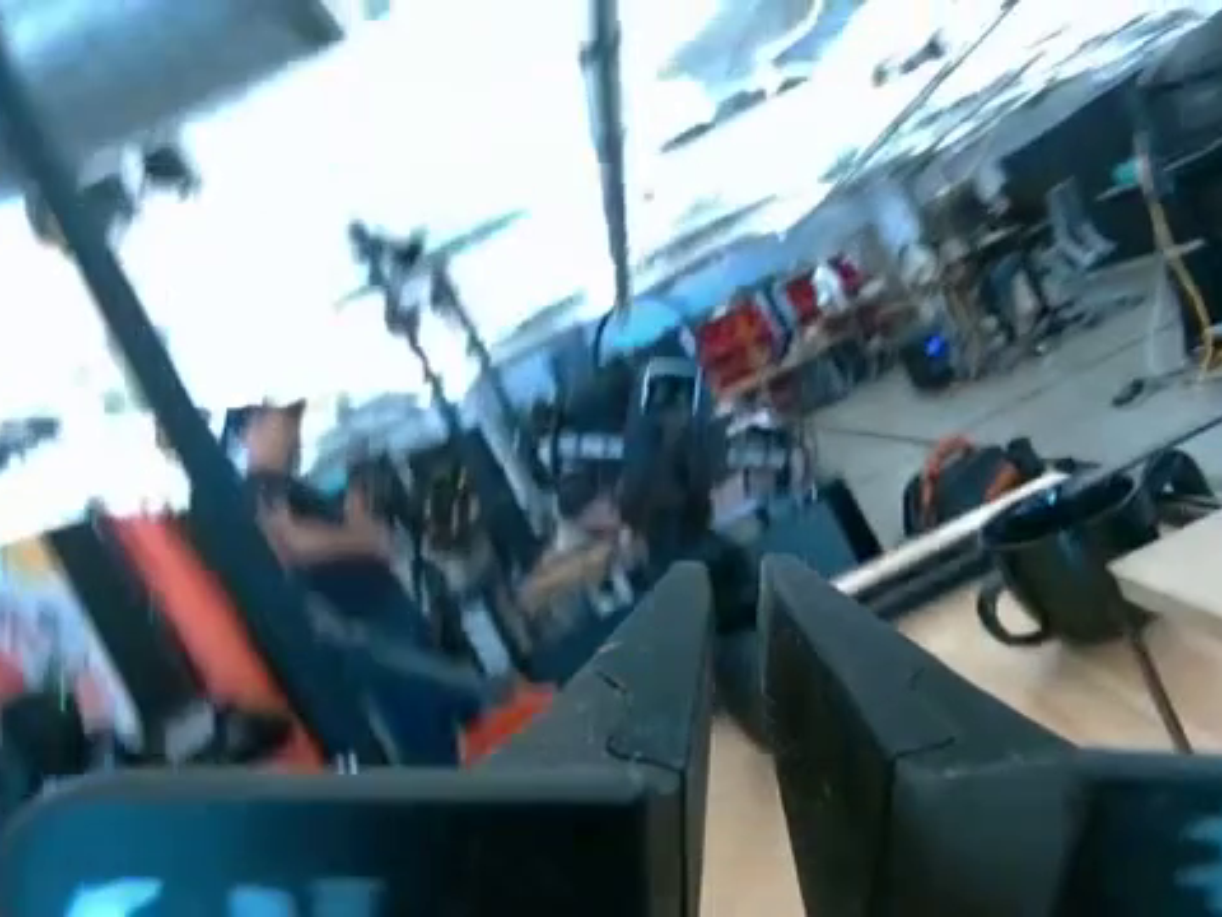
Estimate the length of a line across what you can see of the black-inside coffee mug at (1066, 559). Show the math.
True span: about 11.3 cm
Opposite edges: (1064, 481), (1070, 639)
Apparent span = sqrt((1070 - 1064)^2 + (639 - 481)^2) = 158 px
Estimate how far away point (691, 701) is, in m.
0.07
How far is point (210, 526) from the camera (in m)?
0.76
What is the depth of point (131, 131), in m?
3.01
